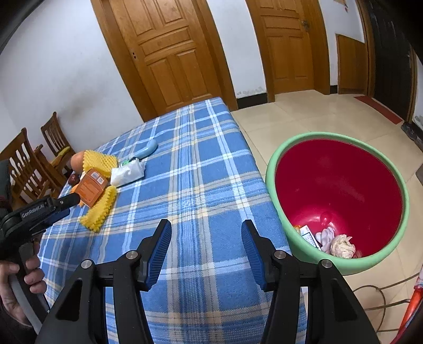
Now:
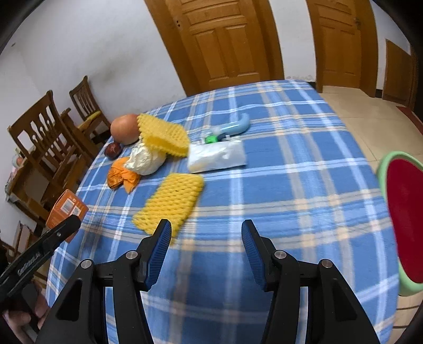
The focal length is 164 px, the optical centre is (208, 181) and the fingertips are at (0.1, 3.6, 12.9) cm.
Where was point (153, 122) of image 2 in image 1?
[93, 155]
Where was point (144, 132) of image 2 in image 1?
[85, 164]
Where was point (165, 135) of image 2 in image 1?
[100, 164]
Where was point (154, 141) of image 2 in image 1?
[93, 170]
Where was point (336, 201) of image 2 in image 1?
[201, 189]
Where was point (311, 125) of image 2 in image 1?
[203, 135]
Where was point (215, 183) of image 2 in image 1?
[126, 192]
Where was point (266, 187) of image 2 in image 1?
[153, 189]
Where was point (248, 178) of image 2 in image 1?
[144, 185]
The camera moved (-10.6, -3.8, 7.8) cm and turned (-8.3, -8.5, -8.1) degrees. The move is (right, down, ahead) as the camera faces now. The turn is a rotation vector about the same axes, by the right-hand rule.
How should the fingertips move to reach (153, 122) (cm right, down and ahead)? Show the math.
In image 1: (93, 155)
Lens distortion: too large to triangulate
Depth ≈ 21.6 cm
Right of the camera ≈ -7.8 cm
Down from the camera ≈ -8.5 cm
Offset = (right, down, depth) − fingertips = (-7.8, -8.5, 21.6) − (0.1, 3.6, 12.9) = (-7.9, -12.1, 8.7) cm
If I closed now, would that point be between the fingertips? no
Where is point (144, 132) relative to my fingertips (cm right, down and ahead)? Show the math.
In image 1: (85, 164)
Lens distortion: too large to triangulate
Depth ≈ 19.0 cm
Right of the camera ≈ -8.0 cm
Down from the camera ≈ -6.2 cm
Offset = (right, down, depth) − fingertips = (-8.0, -6.2, 19.0) − (0.1, 3.6, 12.9) = (-8.1, -9.8, 6.1) cm
If I closed now, would that point be between the fingertips? no
